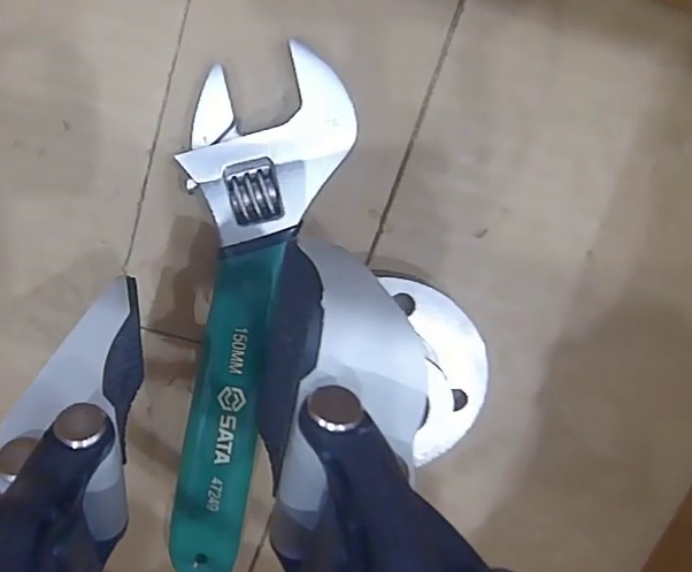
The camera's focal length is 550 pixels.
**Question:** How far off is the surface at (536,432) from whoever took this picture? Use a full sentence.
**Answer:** Along the camera's viewing axis, the surface at (536,432) is 17.0 centimeters out.

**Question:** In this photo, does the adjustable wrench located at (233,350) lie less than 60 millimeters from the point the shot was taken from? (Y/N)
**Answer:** N.

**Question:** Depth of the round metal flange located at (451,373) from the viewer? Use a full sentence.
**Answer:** The round metal flange located at (451,373) sits 15.3 centimeters from the camera.

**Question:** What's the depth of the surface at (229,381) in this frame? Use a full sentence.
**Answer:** The surface at (229,381) appears at a camera distance of 13.3 centimeters.

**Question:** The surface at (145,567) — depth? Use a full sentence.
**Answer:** In this image, the depth of the surface at (145,567) is roughly 16.5 centimeters.

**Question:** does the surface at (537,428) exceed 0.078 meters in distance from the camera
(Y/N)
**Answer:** Y.

